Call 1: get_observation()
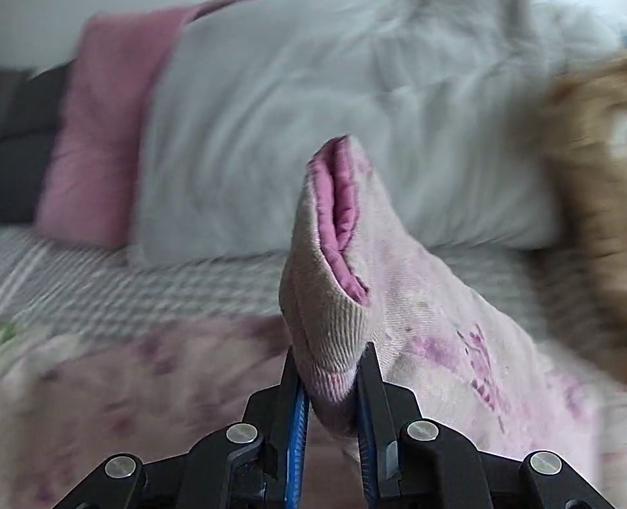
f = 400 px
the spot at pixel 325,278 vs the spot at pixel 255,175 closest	The spot at pixel 325,278.
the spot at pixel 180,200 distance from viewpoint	0.678 metres.
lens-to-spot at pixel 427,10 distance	0.636 metres.
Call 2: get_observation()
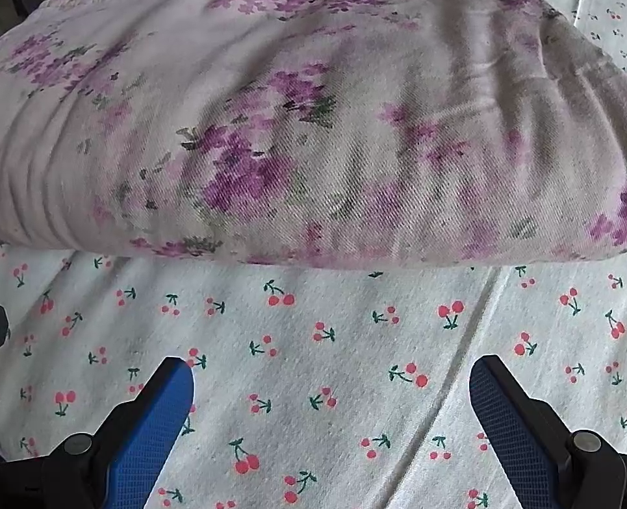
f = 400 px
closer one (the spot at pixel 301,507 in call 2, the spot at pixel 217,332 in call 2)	The spot at pixel 301,507 in call 2.
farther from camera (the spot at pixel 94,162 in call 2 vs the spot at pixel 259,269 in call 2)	The spot at pixel 259,269 in call 2.
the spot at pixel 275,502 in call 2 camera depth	0.154 metres.
